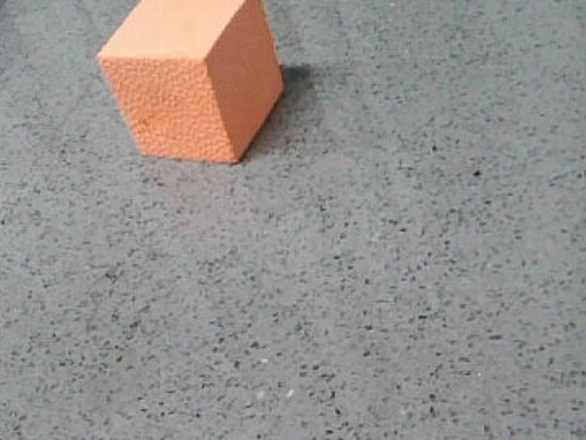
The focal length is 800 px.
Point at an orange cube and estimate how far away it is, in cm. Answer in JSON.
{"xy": [190, 65], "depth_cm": 35.6}
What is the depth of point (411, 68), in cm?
41.1
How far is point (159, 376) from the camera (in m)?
0.315
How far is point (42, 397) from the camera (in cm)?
32.2
